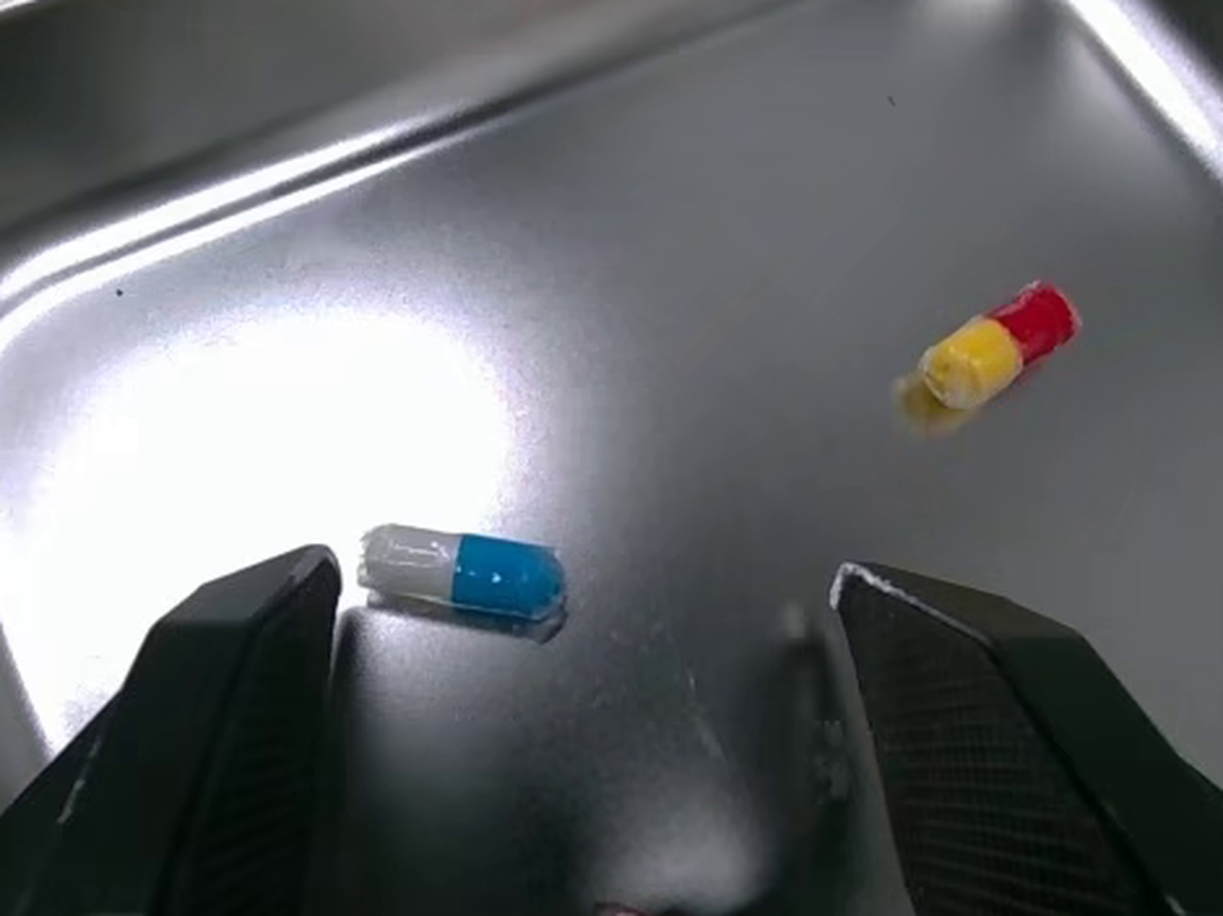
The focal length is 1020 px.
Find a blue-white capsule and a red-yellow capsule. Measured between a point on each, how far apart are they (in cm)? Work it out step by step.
Blue-white capsule: at (464, 571), depth ≈ 11.0 cm
Red-yellow capsule: at (990, 350), depth ≈ 12.0 cm
Gap across the image ≈ 6.7 cm
Depth gap = 12.0 − 11.0 = 1.0 cm
Straight-line distance = √(gap across the image² + depth gap²) = √(6.7² + 1.0²) = 6.8 cm
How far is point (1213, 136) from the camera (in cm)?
13.5
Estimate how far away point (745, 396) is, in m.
0.125
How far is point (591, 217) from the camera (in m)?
0.133
